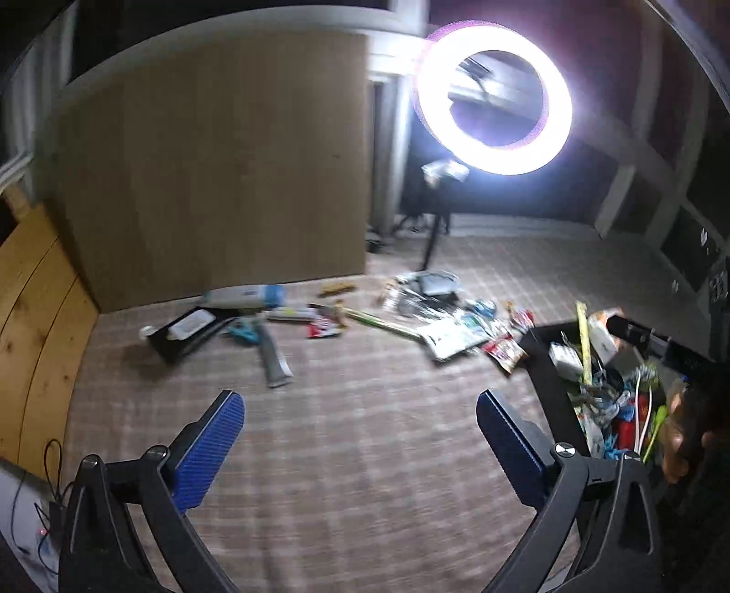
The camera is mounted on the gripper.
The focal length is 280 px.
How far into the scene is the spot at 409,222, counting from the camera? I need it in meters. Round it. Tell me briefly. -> From where the picture was taken, the spot at 409,222 is about 0.61 m away.
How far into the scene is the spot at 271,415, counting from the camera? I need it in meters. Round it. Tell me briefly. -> From where the picture was taken, the spot at 271,415 is about 0.31 m away.
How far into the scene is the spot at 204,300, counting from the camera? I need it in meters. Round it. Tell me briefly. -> From where the picture was taken, the spot at 204,300 is about 0.41 m away.
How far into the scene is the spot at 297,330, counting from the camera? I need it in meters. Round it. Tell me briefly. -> From where the picture was taken, the spot at 297,330 is about 0.41 m away.
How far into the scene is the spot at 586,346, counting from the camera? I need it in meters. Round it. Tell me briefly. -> From where the picture was taken, the spot at 586,346 is about 0.36 m away.
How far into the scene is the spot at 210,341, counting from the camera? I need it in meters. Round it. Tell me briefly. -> From where the picture was taken, the spot at 210,341 is about 0.38 m away.
